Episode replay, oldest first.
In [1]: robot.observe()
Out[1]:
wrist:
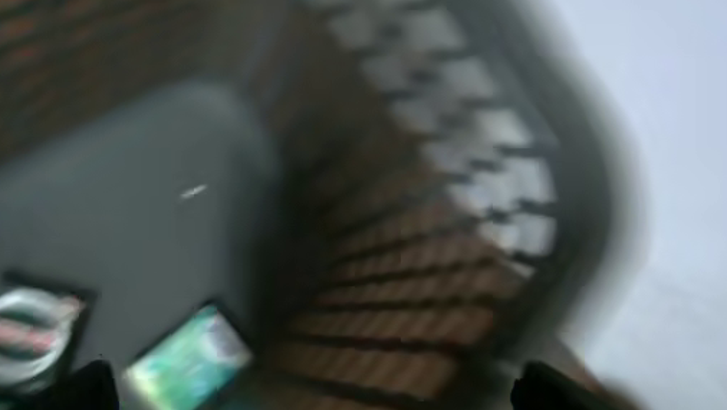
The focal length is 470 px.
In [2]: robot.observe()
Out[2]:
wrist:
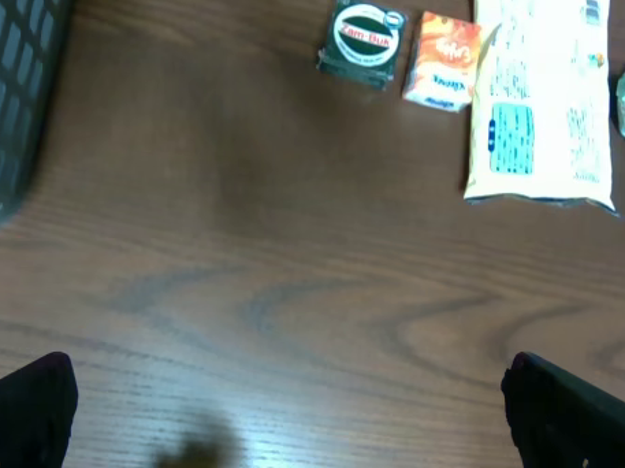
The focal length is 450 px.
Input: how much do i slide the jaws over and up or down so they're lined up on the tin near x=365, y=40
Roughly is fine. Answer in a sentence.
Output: Relative to where the gripper currently aims, the tin near x=365, y=40 lies 7 centimetres right and 5 centimetres up.
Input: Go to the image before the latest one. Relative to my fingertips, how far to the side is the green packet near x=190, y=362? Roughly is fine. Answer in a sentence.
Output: The TCP must translate sideways to align with the green packet near x=190, y=362, by 10 centimetres left.
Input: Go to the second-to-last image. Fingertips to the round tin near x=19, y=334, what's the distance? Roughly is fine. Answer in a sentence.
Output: The gap between the jaw tips and the round tin near x=19, y=334 is about 31 centimetres.
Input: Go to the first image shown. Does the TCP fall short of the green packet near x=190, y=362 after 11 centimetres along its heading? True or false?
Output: true
